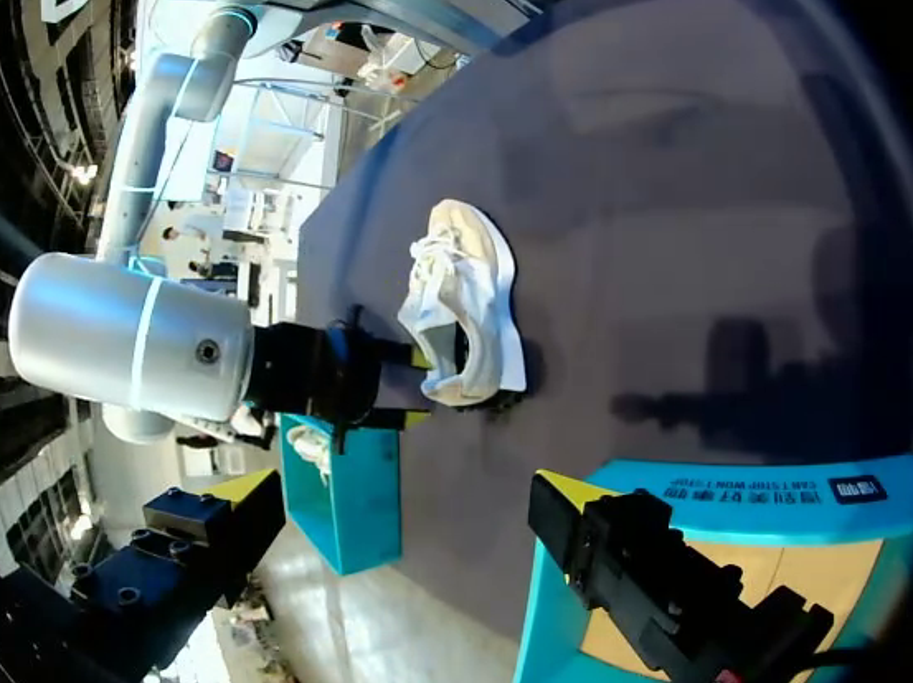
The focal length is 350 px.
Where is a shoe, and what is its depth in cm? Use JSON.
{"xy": [461, 294], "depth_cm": 39.0}
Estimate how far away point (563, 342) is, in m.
0.367
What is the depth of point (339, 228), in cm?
90.1
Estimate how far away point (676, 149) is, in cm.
23.4
